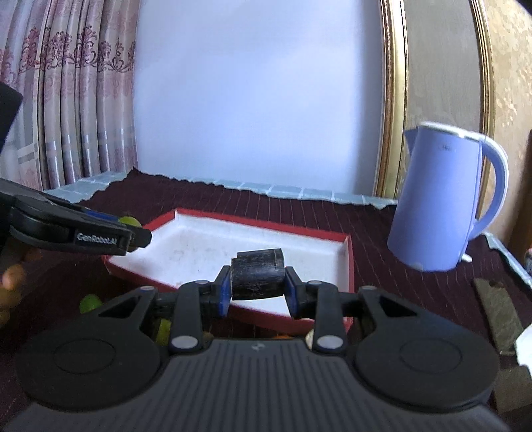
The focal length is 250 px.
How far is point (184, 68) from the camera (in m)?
0.969
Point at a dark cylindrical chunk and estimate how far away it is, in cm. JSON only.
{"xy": [257, 272], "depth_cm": 12.7}
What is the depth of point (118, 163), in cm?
121.4
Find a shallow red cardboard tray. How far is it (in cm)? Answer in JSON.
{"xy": [191, 245], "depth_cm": 39.6}
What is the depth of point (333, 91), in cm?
78.1
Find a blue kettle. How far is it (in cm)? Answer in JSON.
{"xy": [435, 222], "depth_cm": 30.8}
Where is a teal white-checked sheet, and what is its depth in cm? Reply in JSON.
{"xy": [76, 192], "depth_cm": 65.1}
